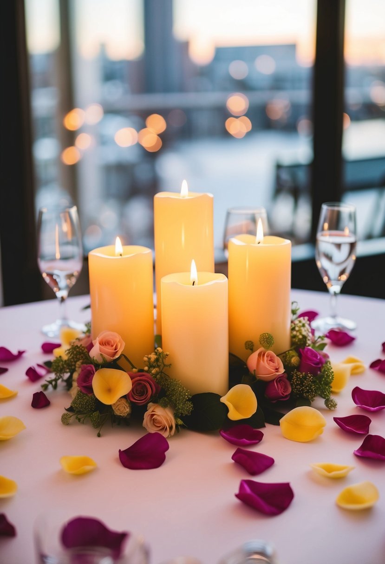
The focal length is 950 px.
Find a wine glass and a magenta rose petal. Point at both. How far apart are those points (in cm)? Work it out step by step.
Wine glass: pixel (60, 258), depth ≈ 142.4 cm
Magenta rose petal: pixel (92, 535), depth ≈ 85.2 cm
Gap across the image ≈ 28.5 cm
Depth gap = 142.4 - 85.2 = 57.2 cm
Total distance = √(gap across the image² + depth gap²) = √(28.5² + 57.2²) = 63.9 cm
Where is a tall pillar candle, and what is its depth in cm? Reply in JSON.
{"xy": [182, 235], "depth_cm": 119.0}
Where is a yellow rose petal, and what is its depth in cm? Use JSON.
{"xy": [331, 469], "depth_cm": 100.2}
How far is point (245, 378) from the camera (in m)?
1.12
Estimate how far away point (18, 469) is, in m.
1.01
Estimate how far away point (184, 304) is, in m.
1.07
